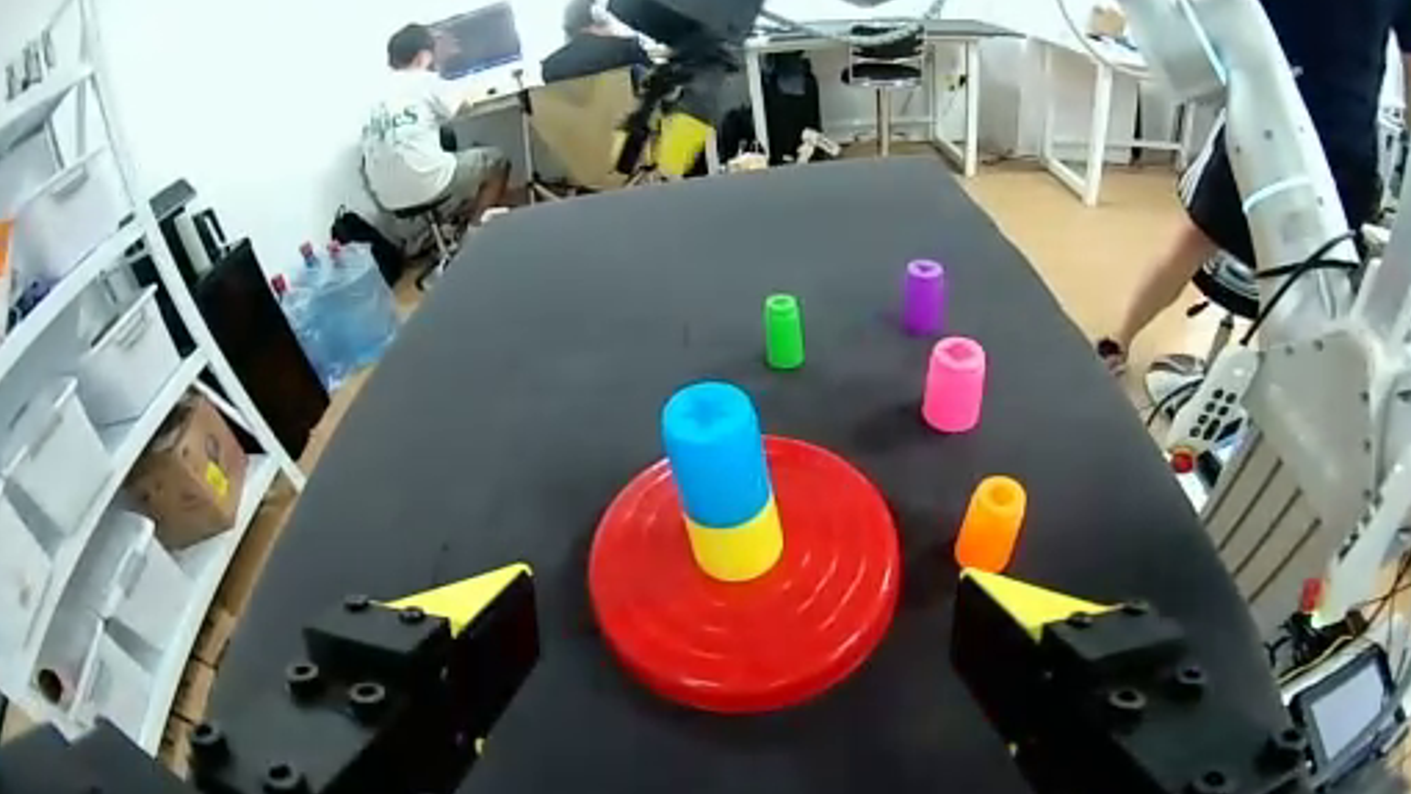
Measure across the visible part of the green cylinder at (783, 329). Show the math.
Real span ≈ 5.7 cm
Edge pixels: (780, 294), (787, 368)
Span in pixels = sqrt((787 - 780)^2 + (368 - 294)^2) = 74 px
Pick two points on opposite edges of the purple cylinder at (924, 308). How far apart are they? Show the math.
Real span ≈ 6.1 cm
Edge pixels: (924, 261), (924, 336)
Span in pixels = 336 - 261 = 75 px
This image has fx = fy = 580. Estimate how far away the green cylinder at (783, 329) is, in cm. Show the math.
Depth = focal length * real span / span in pixels = 580 * 5.7 / 74 = 44.7 cm
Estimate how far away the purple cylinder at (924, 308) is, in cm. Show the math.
Depth = focal length * real span / span in pixels = 580 * 6.1 / 75 = 47.2 cm
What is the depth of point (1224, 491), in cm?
43.5
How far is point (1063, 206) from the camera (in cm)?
228.6
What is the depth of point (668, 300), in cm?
55.7
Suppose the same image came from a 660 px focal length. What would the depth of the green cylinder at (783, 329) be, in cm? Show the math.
Depth = focal length * real span / span in pixels = 660 * 5.7 / 74 = 50.8 cm
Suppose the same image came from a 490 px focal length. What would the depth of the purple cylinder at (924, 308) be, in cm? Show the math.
Depth = focal length * real span / span in pixels = 490 * 6.1 / 75 = 39.9 cm
